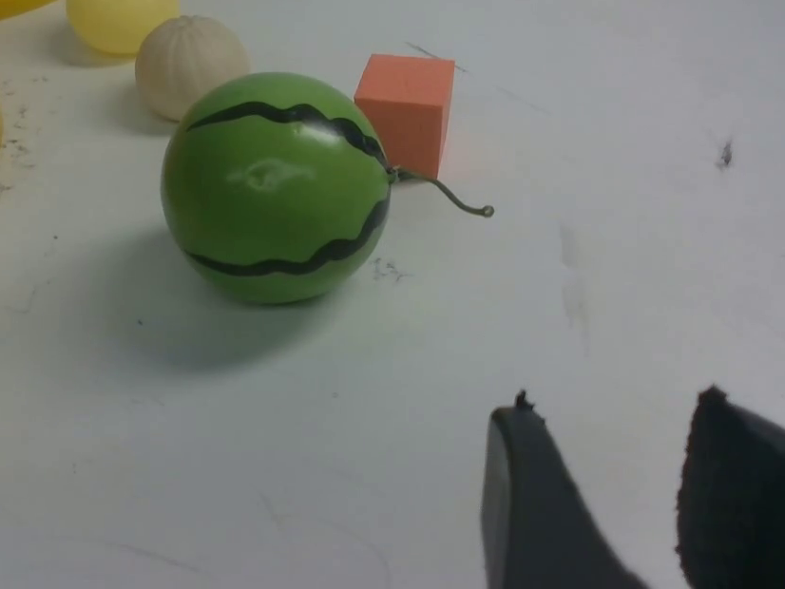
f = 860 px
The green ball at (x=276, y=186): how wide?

0.069 m, roughly.

